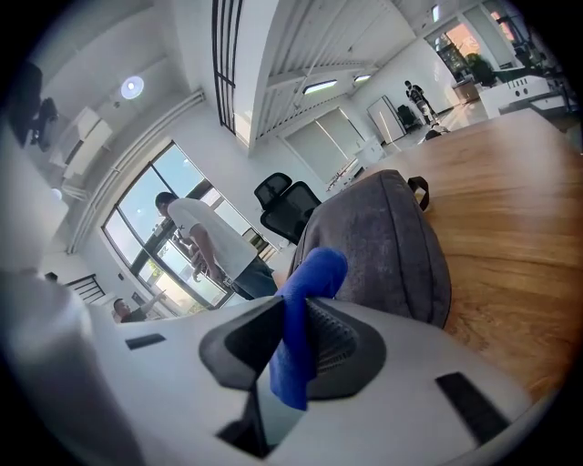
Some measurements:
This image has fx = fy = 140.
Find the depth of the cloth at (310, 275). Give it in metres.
0.112 metres.
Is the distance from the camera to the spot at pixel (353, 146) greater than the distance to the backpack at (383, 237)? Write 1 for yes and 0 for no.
1
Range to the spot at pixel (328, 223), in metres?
0.264 metres.
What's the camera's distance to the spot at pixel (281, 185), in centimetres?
113.3 centimetres.
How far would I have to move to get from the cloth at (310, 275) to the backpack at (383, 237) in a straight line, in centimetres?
12.9 centimetres.
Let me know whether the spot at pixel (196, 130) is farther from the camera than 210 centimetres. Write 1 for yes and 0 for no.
1
